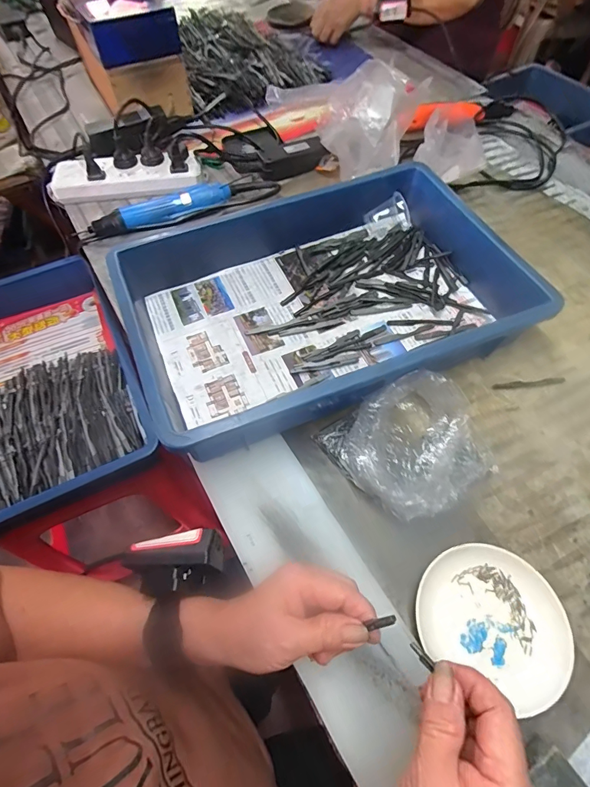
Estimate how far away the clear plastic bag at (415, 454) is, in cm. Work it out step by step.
Edges: (348, 480), (464, 397)
Physical size ~ 14.1 cm
Size in the image = sqrt((464 - 348)**2 + (480 - 397)**2) = 143 px
Focal length ~ 400 px
Depth = focal length * physical size / size in the image = 400 * 14.1 / 143 = 39.4 cm
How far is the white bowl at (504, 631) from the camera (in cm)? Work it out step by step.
Edges: (422, 574), (572, 675)
Physical size ~ 15.2 cm
Size in the image = sqrt((572 - 422)**2 + (675 - 574)**2) = 181 px
Depth = focal length * physical size / size in the image = 400 * 15.2 / 181 = 33.6 cm
